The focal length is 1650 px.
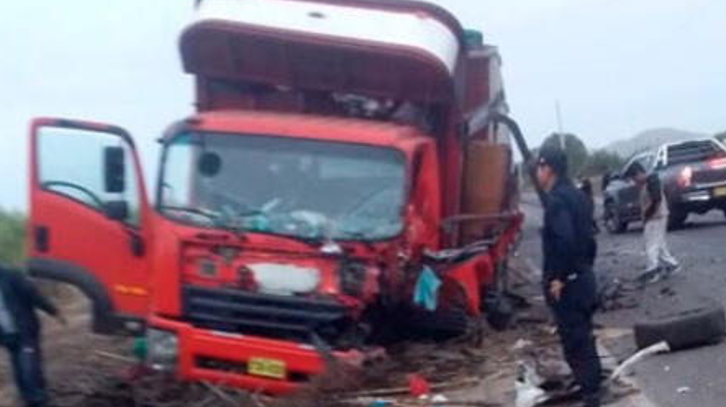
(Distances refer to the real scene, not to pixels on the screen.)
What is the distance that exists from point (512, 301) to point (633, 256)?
31.6 ft

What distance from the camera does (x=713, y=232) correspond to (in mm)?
32186

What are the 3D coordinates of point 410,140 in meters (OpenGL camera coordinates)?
(0.42, 0.55, -14.40)

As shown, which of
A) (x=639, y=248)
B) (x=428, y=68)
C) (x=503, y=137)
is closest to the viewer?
(x=428, y=68)

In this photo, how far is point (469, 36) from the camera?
673 inches

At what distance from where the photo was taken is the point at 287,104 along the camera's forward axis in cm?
1546

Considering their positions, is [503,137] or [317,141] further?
[503,137]

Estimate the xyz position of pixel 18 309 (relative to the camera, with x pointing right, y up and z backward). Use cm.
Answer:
(-297, -91, -1429)

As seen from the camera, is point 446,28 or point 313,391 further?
point 446,28

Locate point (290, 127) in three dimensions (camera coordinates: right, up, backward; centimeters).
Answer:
(-62, 66, -1421)

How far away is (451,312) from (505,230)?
3.07 meters

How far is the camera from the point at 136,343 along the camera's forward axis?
13.8 metres

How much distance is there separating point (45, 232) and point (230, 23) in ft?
8.70

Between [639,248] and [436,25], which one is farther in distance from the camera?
[639,248]

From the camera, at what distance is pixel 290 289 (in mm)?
13002

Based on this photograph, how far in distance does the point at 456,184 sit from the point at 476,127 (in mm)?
1189

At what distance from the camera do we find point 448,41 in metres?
15.5

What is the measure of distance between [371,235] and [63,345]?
7860 millimetres

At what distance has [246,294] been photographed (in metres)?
13.0

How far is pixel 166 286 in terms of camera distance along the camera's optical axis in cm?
1322

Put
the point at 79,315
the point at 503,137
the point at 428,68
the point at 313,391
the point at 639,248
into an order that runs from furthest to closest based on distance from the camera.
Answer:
the point at 639,248, the point at 79,315, the point at 503,137, the point at 428,68, the point at 313,391

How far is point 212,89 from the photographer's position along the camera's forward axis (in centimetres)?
1555

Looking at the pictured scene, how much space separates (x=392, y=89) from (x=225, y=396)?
3882mm
